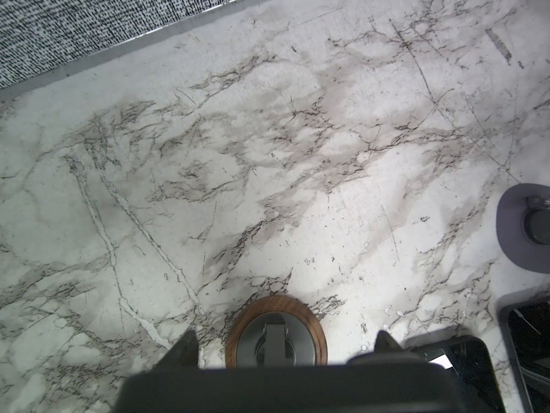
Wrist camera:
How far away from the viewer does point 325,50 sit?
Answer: About 24.6 centimeters
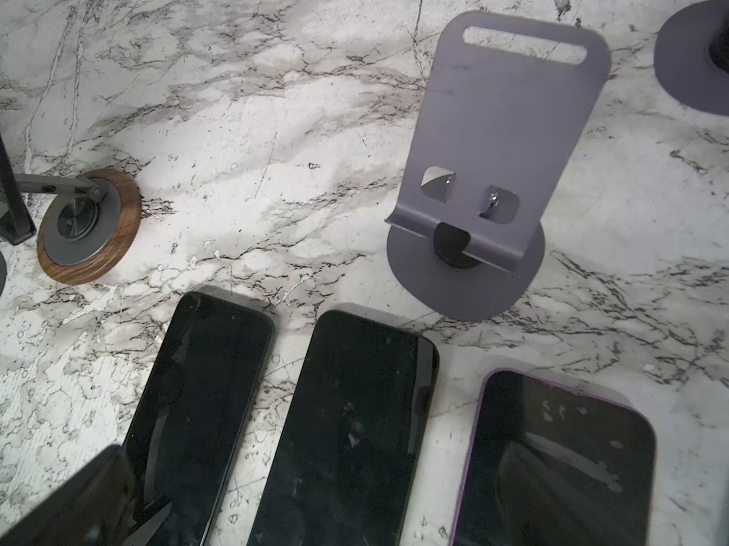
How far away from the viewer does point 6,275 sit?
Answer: About 28.2 centimeters
